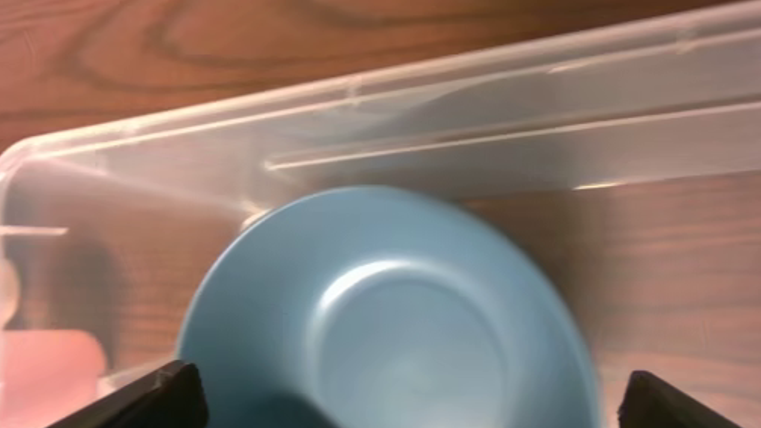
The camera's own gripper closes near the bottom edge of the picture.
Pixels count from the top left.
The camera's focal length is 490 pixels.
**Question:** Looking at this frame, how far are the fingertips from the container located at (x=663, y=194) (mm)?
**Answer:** Estimated at 176mm.

